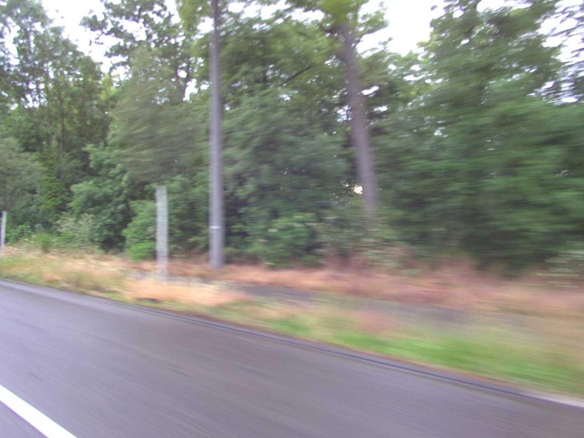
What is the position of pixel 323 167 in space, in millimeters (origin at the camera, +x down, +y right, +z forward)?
(-2056, 1274, 16787)

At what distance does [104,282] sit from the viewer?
366 inches

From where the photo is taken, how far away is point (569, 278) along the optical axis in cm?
868

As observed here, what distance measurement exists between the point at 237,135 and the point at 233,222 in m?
4.21

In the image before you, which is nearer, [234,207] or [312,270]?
[312,270]

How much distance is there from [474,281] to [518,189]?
2345 millimetres

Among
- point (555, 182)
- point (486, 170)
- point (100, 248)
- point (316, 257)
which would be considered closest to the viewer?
point (555, 182)

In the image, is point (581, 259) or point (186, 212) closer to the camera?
point (581, 259)

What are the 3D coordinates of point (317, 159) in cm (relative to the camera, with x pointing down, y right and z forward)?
(-202, 88, 1424)

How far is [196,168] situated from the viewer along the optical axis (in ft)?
28.5

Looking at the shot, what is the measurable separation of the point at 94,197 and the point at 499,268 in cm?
1987

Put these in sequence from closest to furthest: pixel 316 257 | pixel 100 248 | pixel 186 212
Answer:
pixel 316 257, pixel 186 212, pixel 100 248

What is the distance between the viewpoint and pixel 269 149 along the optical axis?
15.3m

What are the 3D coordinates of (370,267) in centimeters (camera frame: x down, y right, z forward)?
(135, 223, 1178)

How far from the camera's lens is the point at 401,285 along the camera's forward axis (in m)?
9.86

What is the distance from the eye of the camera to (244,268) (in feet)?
52.1

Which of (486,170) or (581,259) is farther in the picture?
(486,170)

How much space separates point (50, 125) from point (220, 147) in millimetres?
26588

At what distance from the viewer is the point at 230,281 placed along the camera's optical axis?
12.4 m

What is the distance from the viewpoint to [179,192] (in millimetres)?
17284

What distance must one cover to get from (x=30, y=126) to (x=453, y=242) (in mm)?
27841

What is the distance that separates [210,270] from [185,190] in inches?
207

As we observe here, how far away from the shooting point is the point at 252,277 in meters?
12.4
